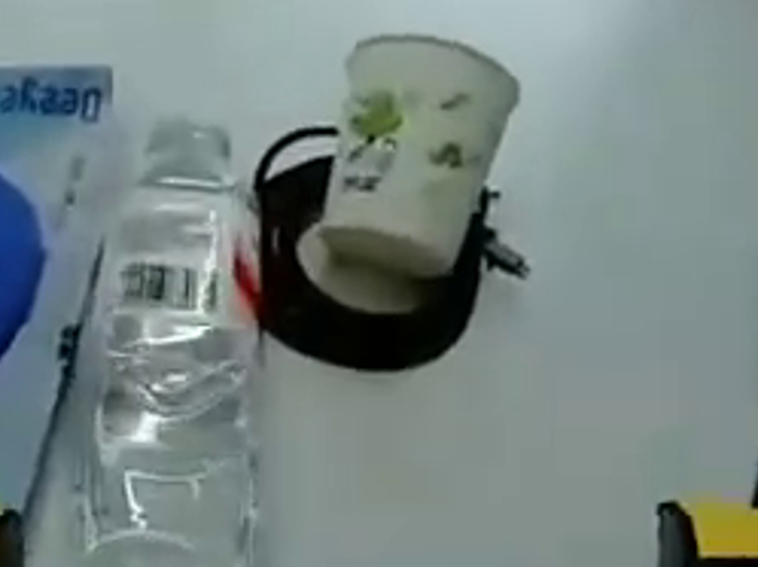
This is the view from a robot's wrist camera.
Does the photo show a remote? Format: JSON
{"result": false}
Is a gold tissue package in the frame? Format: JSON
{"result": false}
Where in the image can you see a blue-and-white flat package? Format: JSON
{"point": [10, 269]}
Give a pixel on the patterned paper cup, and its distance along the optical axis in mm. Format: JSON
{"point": [415, 147], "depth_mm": 232}
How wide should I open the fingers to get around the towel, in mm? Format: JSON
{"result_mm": null}
